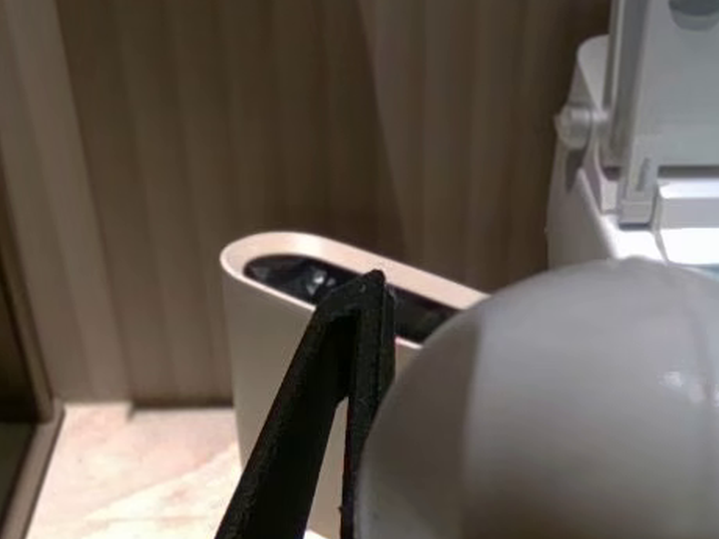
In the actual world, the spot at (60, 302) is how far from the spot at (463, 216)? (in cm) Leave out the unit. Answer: 47.6
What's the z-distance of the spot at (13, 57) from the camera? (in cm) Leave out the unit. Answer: 102.8
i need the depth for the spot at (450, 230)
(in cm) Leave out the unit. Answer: 115.2
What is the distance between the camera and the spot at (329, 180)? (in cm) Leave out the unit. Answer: 111.2
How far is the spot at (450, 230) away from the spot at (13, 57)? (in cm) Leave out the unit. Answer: 48.7
